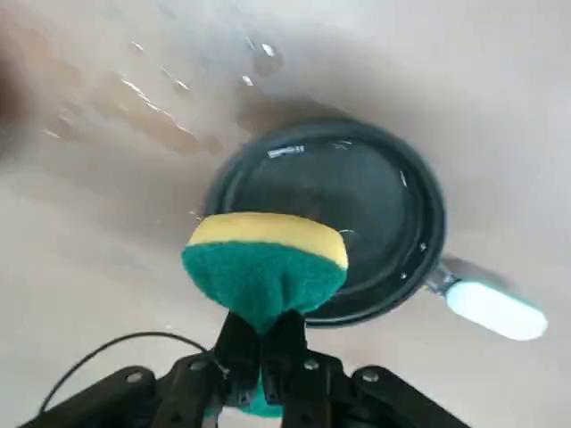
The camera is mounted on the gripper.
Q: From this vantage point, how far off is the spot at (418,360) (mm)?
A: Roughly 321 mm from the viewpoint.
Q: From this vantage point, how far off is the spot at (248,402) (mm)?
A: Roughly 115 mm from the viewpoint.
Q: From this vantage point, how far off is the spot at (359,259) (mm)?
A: Roughly 268 mm from the viewpoint.
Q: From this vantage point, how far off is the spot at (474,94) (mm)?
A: Roughly 209 mm from the viewpoint.
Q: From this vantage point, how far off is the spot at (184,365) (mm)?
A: Roughly 103 mm from the viewpoint.
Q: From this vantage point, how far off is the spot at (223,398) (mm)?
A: Roughly 107 mm from the viewpoint.
